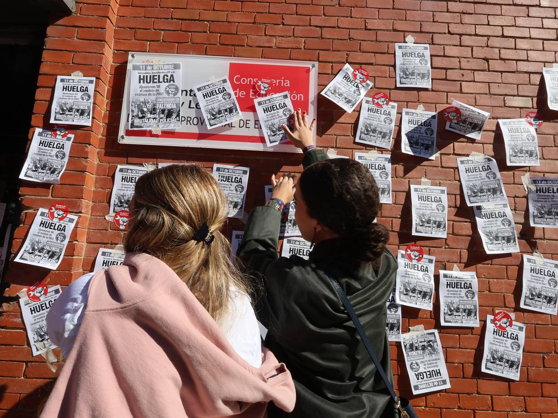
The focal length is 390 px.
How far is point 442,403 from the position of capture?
2.67 metres

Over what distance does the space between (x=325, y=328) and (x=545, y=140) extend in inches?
96.4

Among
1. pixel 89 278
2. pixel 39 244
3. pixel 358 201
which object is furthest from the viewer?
pixel 39 244

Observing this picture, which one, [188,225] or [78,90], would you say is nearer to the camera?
[188,225]

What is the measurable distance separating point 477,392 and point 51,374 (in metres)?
2.89

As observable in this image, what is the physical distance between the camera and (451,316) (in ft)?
9.00

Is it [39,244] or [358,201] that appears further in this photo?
[39,244]

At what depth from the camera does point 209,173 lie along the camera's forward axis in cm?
146

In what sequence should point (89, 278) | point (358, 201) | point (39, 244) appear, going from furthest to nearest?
1. point (39, 244)
2. point (358, 201)
3. point (89, 278)

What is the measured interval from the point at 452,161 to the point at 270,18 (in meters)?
1.76

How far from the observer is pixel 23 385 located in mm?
2543

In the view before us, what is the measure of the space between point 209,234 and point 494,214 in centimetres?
232

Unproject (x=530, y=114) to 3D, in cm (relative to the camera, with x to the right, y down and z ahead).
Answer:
(189, -71, 293)

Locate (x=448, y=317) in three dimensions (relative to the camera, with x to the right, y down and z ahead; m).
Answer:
(1.20, 0.77, 2.74)

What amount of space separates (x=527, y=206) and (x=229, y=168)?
219 centimetres

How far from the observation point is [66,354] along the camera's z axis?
1.16 meters

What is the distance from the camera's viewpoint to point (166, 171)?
4.63ft

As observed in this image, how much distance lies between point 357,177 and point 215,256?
0.69m

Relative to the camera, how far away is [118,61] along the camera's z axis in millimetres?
2949

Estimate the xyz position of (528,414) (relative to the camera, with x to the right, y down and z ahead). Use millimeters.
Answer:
(1694, 1404, 2649)

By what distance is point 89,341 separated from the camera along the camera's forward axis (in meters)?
1.09

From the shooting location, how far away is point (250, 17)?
298 centimetres
